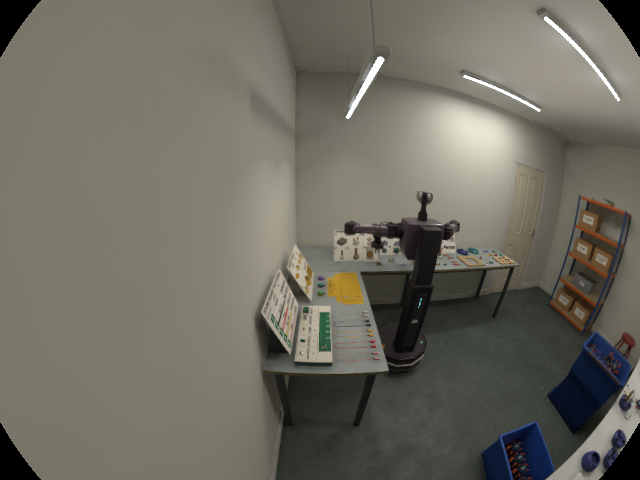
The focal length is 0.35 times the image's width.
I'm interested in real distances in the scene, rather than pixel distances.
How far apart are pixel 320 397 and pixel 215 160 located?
1.778 meters

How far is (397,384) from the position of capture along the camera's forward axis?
5.076 feet

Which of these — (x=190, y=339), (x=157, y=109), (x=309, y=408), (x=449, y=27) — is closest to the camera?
(x=157, y=109)

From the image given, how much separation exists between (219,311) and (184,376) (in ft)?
0.758

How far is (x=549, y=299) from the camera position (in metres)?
2.085

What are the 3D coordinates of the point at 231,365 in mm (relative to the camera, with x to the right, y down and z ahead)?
(-285, 404, 596)

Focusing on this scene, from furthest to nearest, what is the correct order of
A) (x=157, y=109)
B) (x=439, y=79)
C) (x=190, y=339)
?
(x=439, y=79) → (x=190, y=339) → (x=157, y=109)

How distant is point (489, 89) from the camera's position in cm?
146.4

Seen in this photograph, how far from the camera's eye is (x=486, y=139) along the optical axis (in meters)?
1.974

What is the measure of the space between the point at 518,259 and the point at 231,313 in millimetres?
3900

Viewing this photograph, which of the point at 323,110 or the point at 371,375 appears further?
the point at 323,110

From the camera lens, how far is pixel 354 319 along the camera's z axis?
4.206ft

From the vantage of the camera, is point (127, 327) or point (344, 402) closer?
point (127, 327)

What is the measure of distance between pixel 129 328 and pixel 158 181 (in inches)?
9.78

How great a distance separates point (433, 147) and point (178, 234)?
8.132ft

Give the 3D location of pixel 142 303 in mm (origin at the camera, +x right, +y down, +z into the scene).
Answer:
(-285, 102, 266)

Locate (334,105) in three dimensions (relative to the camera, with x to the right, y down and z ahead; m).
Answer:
(0.146, -1.357, 1.955)

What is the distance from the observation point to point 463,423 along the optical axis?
104.0 cm

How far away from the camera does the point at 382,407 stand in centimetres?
134.6

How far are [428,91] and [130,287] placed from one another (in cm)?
275.8

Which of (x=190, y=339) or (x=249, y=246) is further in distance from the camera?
(x=249, y=246)

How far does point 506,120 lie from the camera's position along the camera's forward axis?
1853 mm

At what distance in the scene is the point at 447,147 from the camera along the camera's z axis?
2.051 metres
